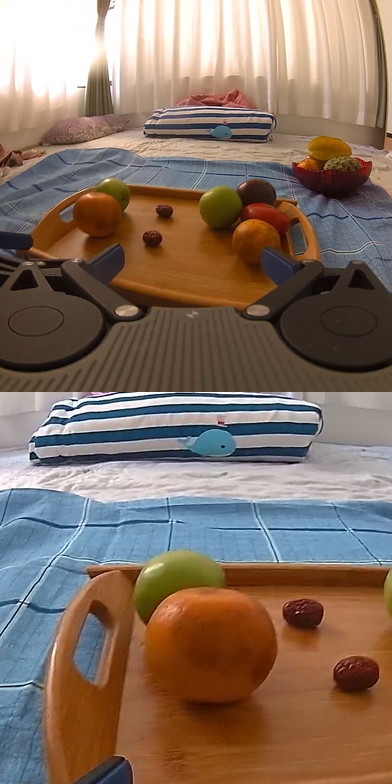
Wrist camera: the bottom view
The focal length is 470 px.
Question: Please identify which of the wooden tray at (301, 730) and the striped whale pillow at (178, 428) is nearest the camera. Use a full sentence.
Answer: When the wooden tray at (301, 730) and the striped whale pillow at (178, 428) are compared by distance to the camera, the closer is the wooden tray.

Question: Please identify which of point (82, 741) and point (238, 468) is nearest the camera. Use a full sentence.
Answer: When point (82, 741) and point (238, 468) are compared by distance to the camera, the closer is point (82, 741).

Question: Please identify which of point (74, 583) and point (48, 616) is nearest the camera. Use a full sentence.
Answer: When point (74, 583) and point (48, 616) are compared by distance to the camera, the closer is point (48, 616).

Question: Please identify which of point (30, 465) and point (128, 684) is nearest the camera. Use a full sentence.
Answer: When point (30, 465) and point (128, 684) are compared by distance to the camera, the closer is point (128, 684).

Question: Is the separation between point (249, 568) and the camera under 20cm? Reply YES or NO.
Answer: NO

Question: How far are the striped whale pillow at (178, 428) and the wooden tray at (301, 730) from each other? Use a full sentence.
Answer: Going straight from the striped whale pillow at (178, 428) to the wooden tray at (301, 730) covers 95.7cm.

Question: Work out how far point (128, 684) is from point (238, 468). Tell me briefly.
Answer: Between point (128, 684) and point (238, 468), the distance is 80.4cm.

